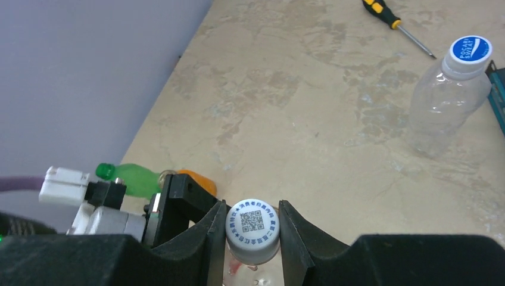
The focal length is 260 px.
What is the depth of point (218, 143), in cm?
56.8
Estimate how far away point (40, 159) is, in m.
0.56
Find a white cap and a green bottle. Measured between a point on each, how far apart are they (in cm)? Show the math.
White cap: at (253, 229), depth ≈ 12.5 cm
Green bottle: at (141, 179), depth ≈ 50.4 cm
Offset across the image ≈ 22.6 cm
Depth offset = 50.4 − 12.5 = 37.9 cm
Straight-line distance = √(offset across the image² + depth offset²) = √(22.6² + 37.9²) = 44.1 cm
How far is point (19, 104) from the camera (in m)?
0.51
